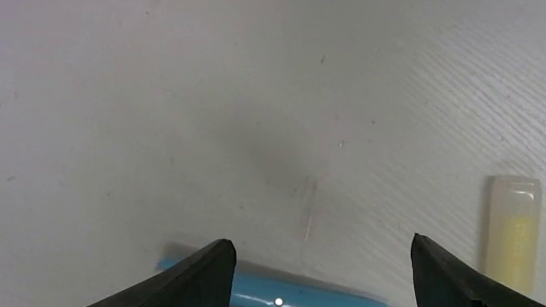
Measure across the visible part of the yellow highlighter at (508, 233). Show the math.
Physical span: about 2.3 cm
Endpoints: (489, 232), (537, 236)
Span in the image = sqrt((537 - 489)^2 + (236 - 232)^2) = 48 px
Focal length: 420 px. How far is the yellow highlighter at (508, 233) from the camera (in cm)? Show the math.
Depth = focal length * physical span / span in the image = 420 * 2.3 / 48 = 20.1 cm
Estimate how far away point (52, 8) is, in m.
0.21
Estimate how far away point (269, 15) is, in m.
0.20
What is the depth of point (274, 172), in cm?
21.5
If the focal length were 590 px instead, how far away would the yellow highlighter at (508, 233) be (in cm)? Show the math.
Depth = focal length * physical span / span in the image = 590 * 2.3 / 48 = 28.3 cm
